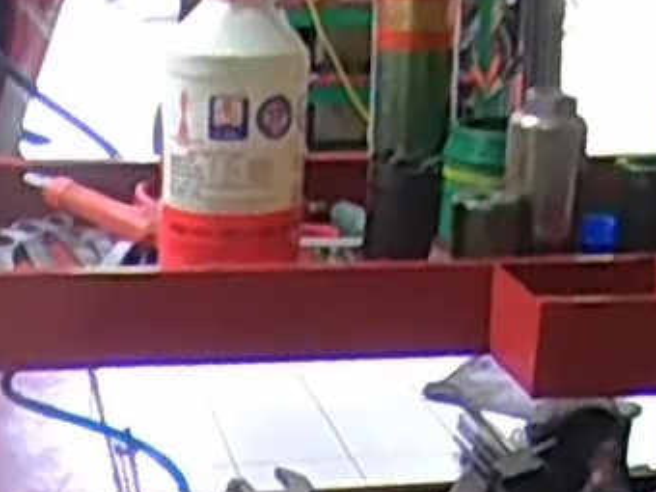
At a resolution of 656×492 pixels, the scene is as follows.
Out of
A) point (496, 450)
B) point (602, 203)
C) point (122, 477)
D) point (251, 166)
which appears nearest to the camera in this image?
point (251, 166)

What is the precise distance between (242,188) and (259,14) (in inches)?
3.77

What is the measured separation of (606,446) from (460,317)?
445 millimetres

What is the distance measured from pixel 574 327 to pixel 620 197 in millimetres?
440

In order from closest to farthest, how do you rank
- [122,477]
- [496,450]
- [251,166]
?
[251,166] → [496,450] → [122,477]

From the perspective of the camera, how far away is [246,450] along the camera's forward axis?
223.4 cm

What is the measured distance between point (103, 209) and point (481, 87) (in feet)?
6.731

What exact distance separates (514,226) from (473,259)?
0.102 ft

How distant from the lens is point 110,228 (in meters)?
0.945

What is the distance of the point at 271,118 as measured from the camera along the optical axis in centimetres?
75.3

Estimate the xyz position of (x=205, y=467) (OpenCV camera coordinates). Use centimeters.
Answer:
(-19.0, 34.5, 211.4)

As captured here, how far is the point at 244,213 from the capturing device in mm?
760

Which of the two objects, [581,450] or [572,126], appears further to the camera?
[581,450]

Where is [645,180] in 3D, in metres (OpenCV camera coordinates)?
(0.186, -0.038, 0.797)

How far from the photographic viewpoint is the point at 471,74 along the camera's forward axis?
2.922 metres

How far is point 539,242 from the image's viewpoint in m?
0.806

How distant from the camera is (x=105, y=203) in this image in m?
0.948

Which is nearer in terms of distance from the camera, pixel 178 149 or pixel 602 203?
pixel 178 149

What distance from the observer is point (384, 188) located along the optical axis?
77.5 centimetres

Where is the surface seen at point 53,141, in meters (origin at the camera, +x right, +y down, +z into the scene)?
(-0.451, -0.171, 2.231)

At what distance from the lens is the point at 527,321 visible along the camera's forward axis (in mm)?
716

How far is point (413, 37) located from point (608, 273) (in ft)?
0.867

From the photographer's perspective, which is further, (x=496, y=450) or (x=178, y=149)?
(x=496, y=450)
